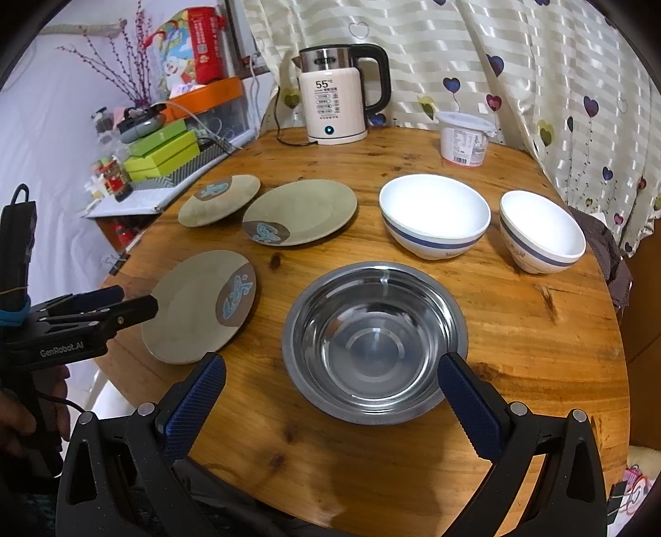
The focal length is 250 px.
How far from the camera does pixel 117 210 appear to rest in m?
0.54

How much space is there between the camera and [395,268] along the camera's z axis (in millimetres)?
201

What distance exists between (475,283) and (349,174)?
0.27 m

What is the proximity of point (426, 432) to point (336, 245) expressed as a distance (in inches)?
8.29

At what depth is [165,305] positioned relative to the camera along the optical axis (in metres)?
0.25

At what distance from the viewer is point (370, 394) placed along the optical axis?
0.17 metres

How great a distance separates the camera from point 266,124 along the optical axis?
0.64 metres

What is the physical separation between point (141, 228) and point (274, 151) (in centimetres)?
81.5

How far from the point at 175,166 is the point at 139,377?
55.6 centimetres

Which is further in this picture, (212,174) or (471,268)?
(212,174)

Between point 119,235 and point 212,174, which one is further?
point 119,235

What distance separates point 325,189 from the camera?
0.34 m

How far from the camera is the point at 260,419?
0.559 ft

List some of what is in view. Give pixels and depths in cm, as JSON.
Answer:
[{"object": "round wooden table", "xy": [537, 351], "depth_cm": 16.5}, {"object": "lidded plastic tub", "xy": [463, 139], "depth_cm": 34.8}, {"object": "electric kettle", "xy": [335, 103], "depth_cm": 43.8}]

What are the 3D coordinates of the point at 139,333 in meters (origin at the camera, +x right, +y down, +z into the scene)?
(-0.227, 0.064, 0.237)

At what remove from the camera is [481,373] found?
6.61 inches

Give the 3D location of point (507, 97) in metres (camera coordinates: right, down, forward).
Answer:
(0.420, -0.434, 0.371)

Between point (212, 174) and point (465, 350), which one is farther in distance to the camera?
point (212, 174)
